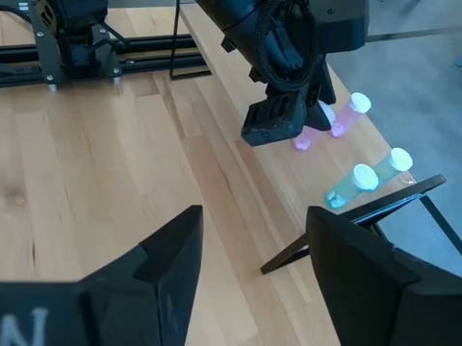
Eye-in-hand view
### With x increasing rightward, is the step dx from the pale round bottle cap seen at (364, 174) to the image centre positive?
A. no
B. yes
A. no

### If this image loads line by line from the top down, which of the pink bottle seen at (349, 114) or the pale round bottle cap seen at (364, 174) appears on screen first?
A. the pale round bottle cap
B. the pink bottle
B. the pink bottle

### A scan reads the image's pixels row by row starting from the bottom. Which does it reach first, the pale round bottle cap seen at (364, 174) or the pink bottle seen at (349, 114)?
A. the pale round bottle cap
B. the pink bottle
A. the pale round bottle cap

